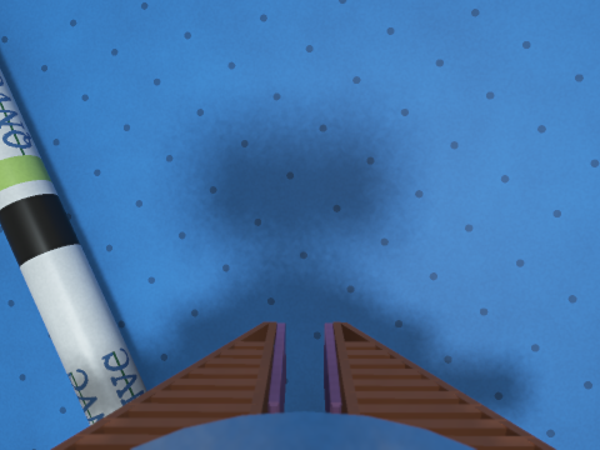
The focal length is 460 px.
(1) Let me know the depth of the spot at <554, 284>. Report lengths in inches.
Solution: 4.6 inches
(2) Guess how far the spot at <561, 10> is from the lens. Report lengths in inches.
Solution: 4.6 inches
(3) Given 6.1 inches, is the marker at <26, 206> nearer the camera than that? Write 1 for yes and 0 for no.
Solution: 1
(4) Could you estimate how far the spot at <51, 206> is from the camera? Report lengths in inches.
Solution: 4.9 inches
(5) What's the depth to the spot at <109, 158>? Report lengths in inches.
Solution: 5.2 inches
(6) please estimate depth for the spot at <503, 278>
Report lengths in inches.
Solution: 4.7 inches
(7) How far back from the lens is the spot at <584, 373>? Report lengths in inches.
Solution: 4.6 inches
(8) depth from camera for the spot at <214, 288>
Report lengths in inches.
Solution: 5.1 inches
